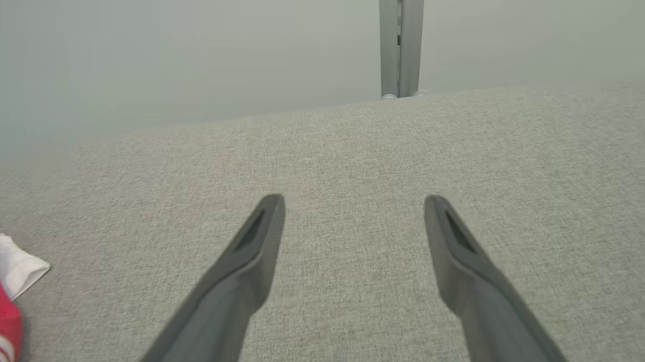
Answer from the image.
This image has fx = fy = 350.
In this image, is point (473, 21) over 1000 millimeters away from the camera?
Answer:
nope
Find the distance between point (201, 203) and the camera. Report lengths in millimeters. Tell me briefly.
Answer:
In camera coordinates, point (201, 203) has a depth of 252 millimeters.
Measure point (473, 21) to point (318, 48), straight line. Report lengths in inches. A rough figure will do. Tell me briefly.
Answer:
Point (473, 21) and point (318, 48) sit about 11 inches from each other.
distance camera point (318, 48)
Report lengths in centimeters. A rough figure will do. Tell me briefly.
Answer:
The distance between the lens and point (318, 48) is 61 centimeters.
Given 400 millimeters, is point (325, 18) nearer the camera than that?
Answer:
nope
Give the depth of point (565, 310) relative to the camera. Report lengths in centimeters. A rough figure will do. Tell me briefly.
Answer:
Point (565, 310) is at a depth of 16 centimeters.
